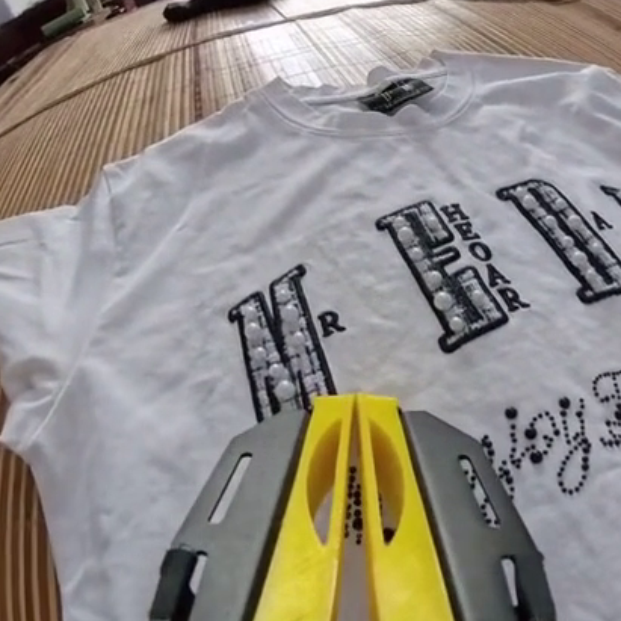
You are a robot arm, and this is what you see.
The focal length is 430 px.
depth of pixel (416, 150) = 33.2 cm
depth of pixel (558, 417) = 17.5 cm
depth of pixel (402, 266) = 25.7 cm
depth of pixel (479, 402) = 19.1 cm
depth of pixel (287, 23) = 66.2 cm
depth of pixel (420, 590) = 6.2 cm
